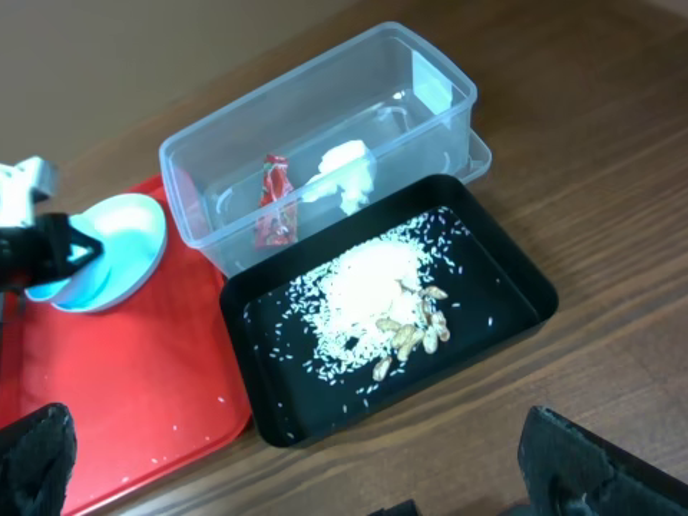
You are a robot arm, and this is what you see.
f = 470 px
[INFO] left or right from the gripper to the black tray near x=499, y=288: Right.
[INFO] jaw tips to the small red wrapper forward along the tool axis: 357 mm.
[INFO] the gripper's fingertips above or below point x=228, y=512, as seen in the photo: Above.
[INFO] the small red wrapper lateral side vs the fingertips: Left.
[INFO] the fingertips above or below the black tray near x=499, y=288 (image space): Below.
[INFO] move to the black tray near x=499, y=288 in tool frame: Right: 181 mm; down: 130 mm; forward: 299 mm.
